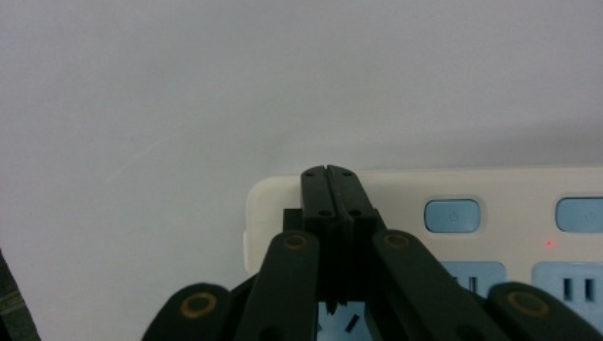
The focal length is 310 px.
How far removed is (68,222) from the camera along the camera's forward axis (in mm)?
161

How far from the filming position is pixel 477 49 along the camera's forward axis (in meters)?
0.130

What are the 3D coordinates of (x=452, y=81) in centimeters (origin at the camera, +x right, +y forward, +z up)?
(6.5, 13.2, 3.8)

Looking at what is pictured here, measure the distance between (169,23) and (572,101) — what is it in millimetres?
181

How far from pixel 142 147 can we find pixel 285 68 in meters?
0.080

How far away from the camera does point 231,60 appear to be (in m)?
0.145

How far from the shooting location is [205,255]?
0.496ft

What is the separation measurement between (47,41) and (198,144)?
9.7cm

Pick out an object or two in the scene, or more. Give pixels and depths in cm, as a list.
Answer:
- small red light (549,243): 10.2 cm
- power strip (443,189): 10.6 cm

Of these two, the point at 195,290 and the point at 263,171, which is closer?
the point at 195,290

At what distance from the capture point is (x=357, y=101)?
0.452ft

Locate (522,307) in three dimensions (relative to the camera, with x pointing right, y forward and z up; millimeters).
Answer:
(39, 54, -24)

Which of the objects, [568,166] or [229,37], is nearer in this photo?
[568,166]

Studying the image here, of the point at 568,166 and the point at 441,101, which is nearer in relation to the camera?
the point at 568,166

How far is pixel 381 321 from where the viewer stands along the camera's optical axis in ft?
0.227

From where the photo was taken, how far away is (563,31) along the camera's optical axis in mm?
125

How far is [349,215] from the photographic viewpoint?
0.077 metres

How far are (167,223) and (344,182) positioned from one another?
10.3cm
